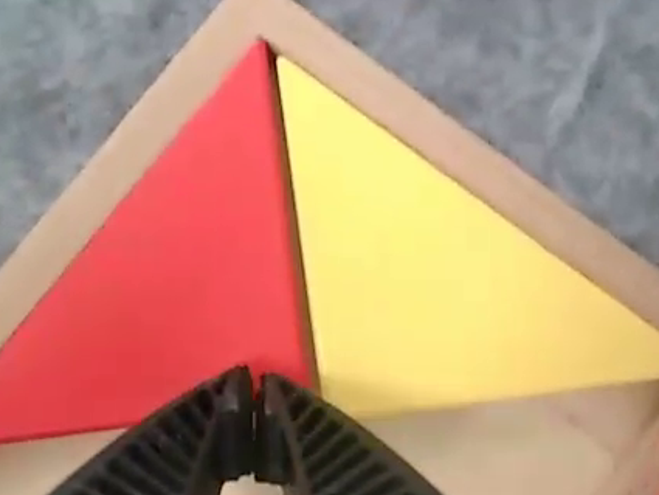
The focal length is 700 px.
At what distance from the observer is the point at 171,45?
0.141 metres

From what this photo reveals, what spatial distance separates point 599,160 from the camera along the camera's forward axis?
14.3 cm

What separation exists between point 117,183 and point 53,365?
0.036m

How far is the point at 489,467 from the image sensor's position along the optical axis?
0.431ft

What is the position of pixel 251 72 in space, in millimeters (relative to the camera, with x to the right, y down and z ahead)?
(-15, -33, 134)

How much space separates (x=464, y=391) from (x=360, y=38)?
0.072m

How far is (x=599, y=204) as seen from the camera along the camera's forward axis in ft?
0.466

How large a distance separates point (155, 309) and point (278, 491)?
4.1 centimetres

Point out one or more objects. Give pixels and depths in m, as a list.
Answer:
- square wooden tray (59, 238): 0.129 m
- large red triangle (166, 308): 0.127 m
- large yellow triangle (445, 276): 0.131 m

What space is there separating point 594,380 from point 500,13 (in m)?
0.074

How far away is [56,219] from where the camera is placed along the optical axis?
130 mm

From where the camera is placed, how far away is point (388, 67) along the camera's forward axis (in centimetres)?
14.4

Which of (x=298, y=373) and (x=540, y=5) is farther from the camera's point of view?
(x=540, y=5)

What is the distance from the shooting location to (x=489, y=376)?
0.423ft

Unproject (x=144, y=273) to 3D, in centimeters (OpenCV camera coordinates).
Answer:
(-3.4, 0.5, 12.8)

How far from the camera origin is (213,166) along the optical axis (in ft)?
0.430

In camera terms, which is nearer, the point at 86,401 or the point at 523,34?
the point at 86,401
